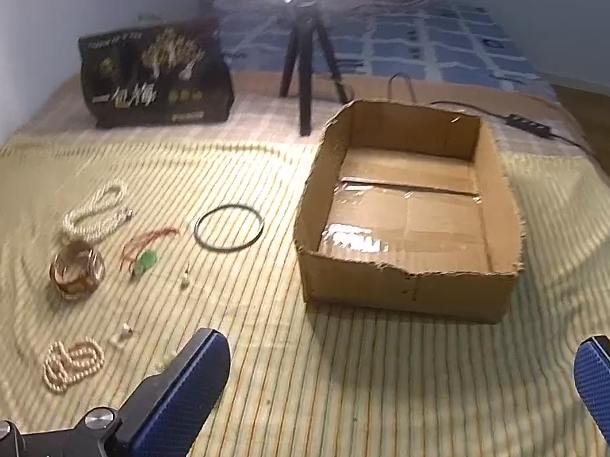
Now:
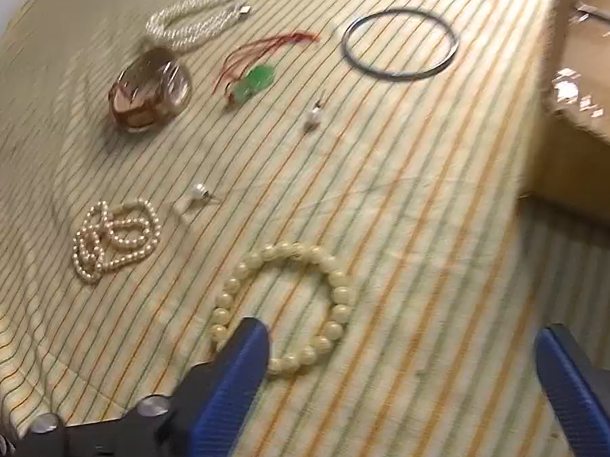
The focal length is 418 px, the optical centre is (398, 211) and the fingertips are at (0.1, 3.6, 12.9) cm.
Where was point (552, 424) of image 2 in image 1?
[351, 413]
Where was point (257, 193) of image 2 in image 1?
[160, 326]
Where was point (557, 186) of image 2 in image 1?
[318, 289]
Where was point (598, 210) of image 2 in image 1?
[346, 296]
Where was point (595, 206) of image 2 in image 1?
[343, 294]
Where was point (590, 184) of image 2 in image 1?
[332, 283]
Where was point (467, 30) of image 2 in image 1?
[269, 212]
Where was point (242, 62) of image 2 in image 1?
[135, 250]
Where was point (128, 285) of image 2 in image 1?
[89, 388]
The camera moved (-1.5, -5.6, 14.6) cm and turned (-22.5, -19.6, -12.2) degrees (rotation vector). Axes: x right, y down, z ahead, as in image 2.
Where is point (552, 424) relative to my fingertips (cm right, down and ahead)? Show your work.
In image 1: (351, 413)
Lens distortion: large, but it mostly cancels out here
Without the rotation = (351, 413) rotated by (22.5, 19.6, 12.2) degrees = (473, 237)
Disparity in y = 237 - 424 = -187 px
Pixels from centre = 237 - 211 = 26 px
Depth = (focal length × move down - pixels from centre × move ahead) / disparity = (418 × (-5.6) - 26 × 14.6) / (-187) = (-2340.8 - 379.6) / (-187) = -2720.4 / (-187) = 14.5 cm
Right of the camera ≈ 6.2 cm
Down from the camera ≈ 8.6 cm
Offset = (right, down, depth) - fingertips = (6.2, 8.6, 14.5) - (0.1, 3.6, 12.9) = (6.1, 5.0, 1.6) cm
Is that point where the fingertips would close? no
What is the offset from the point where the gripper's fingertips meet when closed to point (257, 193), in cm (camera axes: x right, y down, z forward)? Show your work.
In image 1: (160, 326)
Lens distortion: too large to triangulate
Estimated depth ≈ 19.6 cm
Right of the camera ≈ -6.9 cm
Down from the camera ≈ -0.9 cm
Offset = (right, down, depth) - fingertips = (-6.9, -0.9, 19.6) - (0.1, 3.6, 12.9) = (-7.0, -4.5, 6.7) cm
Is that point where the fingertips would close? no
